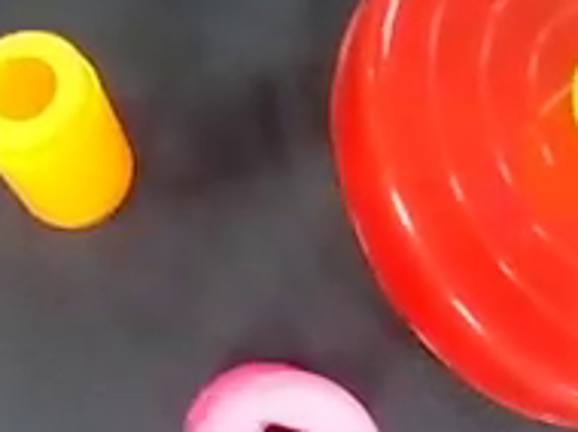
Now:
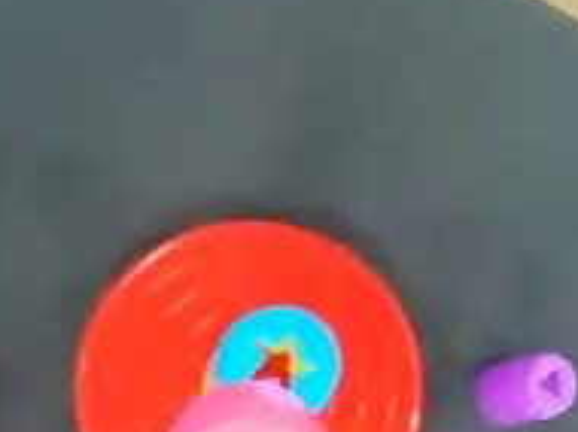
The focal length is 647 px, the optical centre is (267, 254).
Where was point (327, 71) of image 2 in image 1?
out of view
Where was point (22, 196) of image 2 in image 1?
out of view
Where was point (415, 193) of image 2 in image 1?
out of view
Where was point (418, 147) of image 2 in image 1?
out of view
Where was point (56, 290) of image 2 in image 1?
out of view
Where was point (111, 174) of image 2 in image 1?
out of view
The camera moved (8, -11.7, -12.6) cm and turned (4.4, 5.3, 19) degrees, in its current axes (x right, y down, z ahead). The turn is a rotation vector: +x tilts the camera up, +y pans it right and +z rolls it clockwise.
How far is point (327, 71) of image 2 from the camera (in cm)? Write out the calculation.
Match in image 1: out of view, so can't triangulate
Depth ≈ 37.9 cm
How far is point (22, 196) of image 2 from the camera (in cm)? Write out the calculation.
Match in image 1: out of view, so can't triangulate
Depth ≈ 33.7 cm
